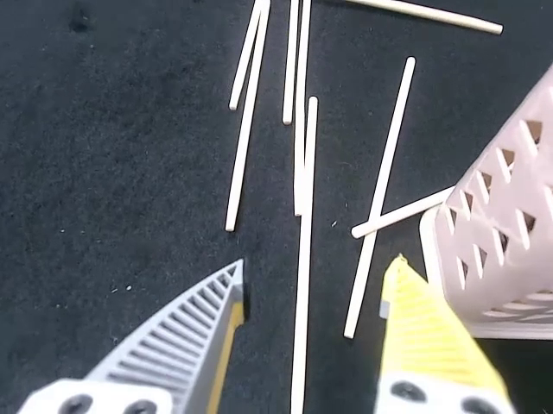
Euclidean point (523, 360)–point (241, 384) (centimetres): 14
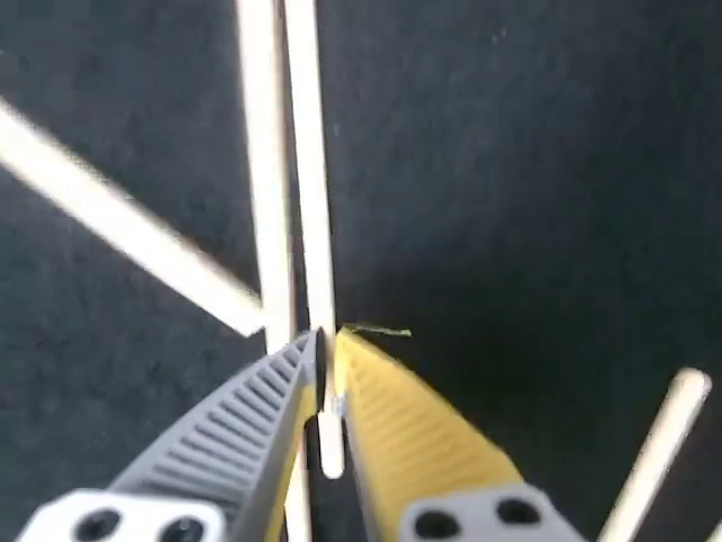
Euclidean point (415, 449)–point (398, 87) (centimetres): 7
